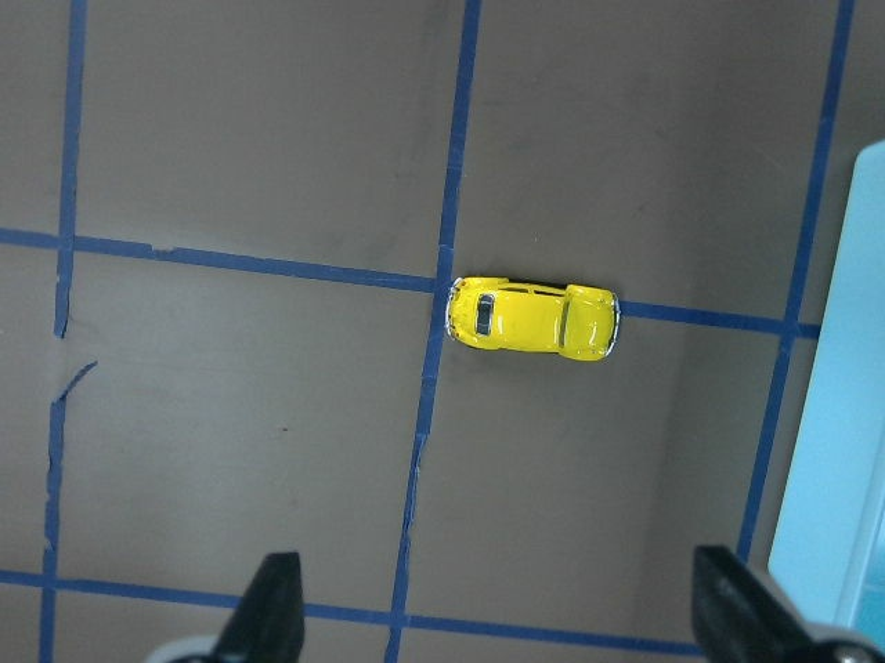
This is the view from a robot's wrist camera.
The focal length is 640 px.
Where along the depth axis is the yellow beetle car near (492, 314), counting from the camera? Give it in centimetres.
39.7 centimetres
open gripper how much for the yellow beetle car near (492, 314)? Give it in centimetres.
4.2 centimetres
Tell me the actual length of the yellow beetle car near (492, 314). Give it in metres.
0.110 metres
